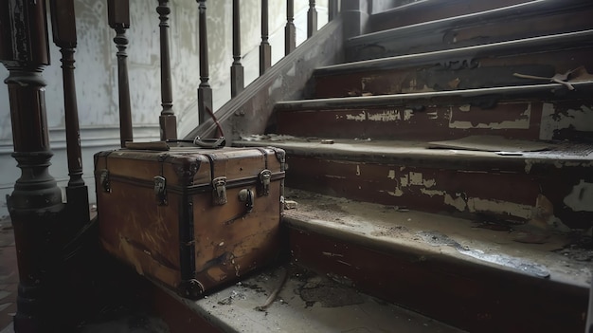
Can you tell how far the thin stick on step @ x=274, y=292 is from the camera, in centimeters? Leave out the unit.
107.4
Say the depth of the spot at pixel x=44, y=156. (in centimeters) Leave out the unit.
122.0
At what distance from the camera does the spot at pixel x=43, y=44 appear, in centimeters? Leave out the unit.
119.1
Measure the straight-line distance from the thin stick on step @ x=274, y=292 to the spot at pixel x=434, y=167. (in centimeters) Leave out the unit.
56.6
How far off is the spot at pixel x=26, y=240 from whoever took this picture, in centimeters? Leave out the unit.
121.0
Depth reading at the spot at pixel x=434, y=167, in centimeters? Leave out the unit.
116.8
